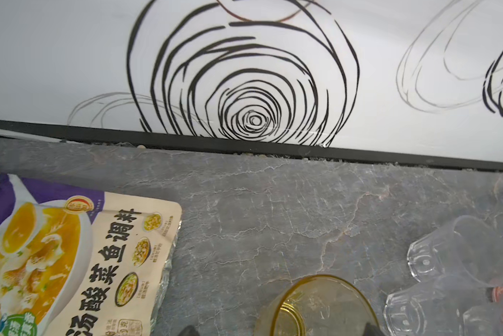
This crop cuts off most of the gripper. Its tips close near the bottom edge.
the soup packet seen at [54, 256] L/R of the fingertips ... left
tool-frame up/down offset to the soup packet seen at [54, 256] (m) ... 0.069 down
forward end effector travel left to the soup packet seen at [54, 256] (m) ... 0.126
